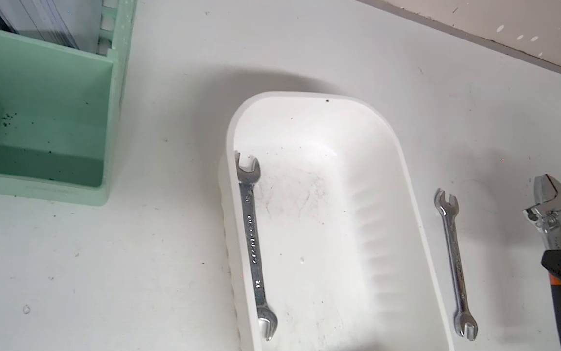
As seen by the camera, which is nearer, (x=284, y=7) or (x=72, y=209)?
(x=72, y=209)

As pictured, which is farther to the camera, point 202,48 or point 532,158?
point 532,158

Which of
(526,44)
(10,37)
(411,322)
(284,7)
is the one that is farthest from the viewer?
(526,44)

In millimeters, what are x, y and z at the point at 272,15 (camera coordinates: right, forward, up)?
(-12, 392, 171)

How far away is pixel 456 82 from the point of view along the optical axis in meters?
0.504

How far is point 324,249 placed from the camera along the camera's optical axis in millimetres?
319

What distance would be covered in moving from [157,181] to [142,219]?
3.3 centimetres

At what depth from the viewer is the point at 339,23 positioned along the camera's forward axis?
43.7 centimetres

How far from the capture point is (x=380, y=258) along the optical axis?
0.310 metres

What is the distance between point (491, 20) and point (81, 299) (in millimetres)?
685

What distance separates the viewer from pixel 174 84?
30.7 cm

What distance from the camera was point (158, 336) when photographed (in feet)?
0.769

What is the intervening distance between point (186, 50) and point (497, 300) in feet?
1.427

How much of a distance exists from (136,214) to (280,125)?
0.486 ft

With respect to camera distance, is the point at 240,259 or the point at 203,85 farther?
the point at 203,85

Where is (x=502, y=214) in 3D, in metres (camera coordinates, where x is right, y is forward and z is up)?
(0.283, 0.460, -0.049)

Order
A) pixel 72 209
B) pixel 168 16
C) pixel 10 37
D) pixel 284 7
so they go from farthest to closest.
pixel 284 7
pixel 168 16
pixel 72 209
pixel 10 37

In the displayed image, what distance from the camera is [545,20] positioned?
61.0 centimetres

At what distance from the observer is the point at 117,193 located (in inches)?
9.97

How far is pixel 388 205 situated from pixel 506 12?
458mm

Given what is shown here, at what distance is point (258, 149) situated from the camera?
32.2cm

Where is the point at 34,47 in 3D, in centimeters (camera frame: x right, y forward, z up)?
(-14.2, 17.9, 6.9)

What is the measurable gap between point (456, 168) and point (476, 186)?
3.6cm
